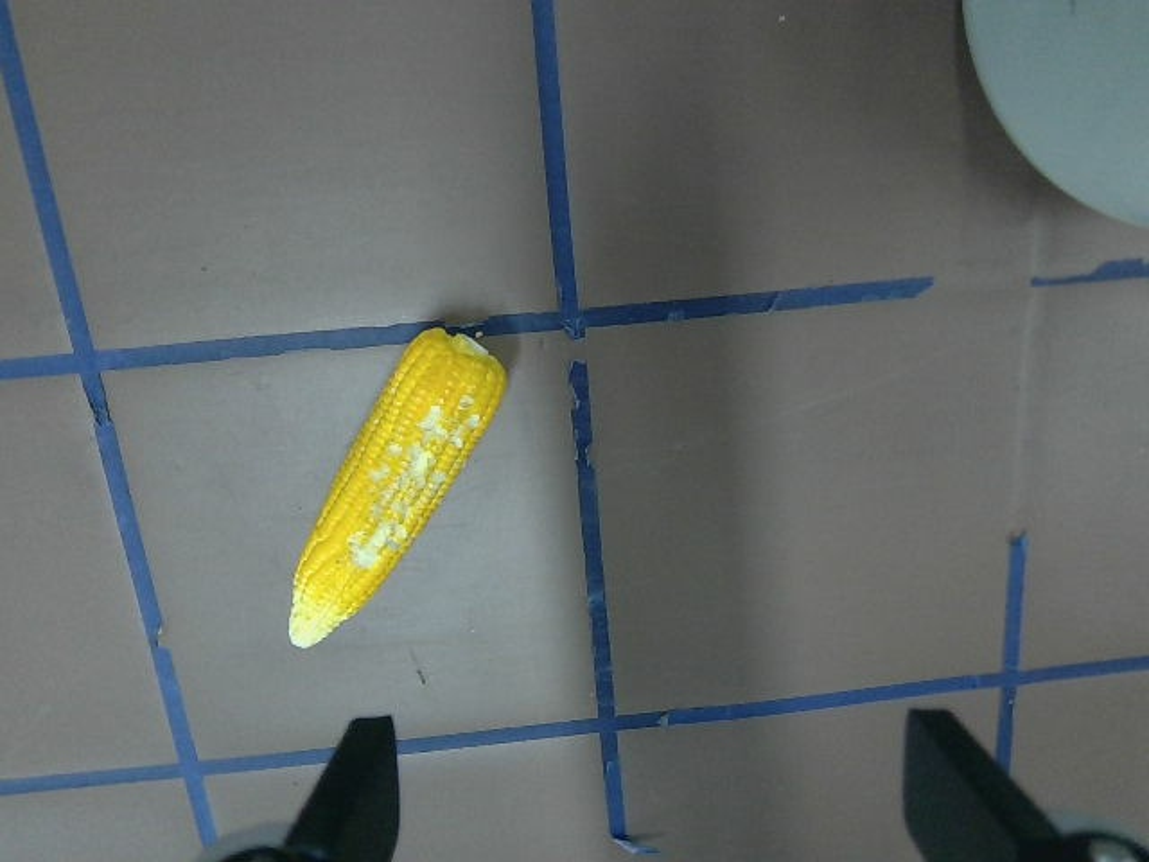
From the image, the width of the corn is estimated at 48 mm.
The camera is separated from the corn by 378 mm.
